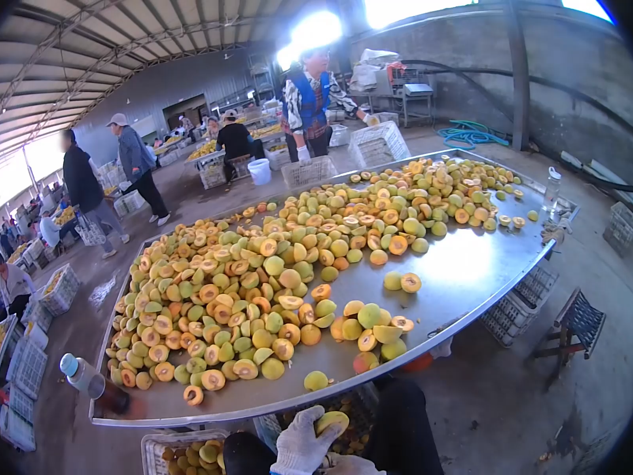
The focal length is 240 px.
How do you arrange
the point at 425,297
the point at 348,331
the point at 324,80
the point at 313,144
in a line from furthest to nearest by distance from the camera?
the point at 313,144
the point at 324,80
the point at 425,297
the point at 348,331

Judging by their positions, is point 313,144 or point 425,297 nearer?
point 425,297

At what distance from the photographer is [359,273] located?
2.644ft

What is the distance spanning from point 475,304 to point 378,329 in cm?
32.9

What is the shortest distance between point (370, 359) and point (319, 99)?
1620mm

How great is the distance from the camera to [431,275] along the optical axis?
73.3cm

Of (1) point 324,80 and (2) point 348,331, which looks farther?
(1) point 324,80

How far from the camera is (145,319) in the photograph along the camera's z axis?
0.628m

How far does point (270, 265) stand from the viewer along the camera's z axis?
31.12 inches

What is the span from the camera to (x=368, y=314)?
56.9cm

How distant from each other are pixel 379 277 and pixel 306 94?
1.328 meters

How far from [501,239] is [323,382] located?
86.3 cm

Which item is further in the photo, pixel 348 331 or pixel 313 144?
pixel 313 144

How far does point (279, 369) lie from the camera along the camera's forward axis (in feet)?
1.760

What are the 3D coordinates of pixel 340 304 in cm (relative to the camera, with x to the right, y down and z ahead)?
(7.1, 19.5, 69.4)

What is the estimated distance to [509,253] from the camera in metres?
0.727

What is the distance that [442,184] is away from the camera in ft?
3.243

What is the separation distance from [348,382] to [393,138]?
67.76 inches

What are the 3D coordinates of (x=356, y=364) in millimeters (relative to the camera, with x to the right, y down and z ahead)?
(101, 310, 528)

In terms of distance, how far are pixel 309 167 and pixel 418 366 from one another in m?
1.428

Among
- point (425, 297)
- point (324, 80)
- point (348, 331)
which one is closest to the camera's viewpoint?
point (348, 331)

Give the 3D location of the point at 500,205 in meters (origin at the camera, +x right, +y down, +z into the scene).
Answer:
(0.903, -0.154, 0.927)

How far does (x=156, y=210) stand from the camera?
2.582 meters
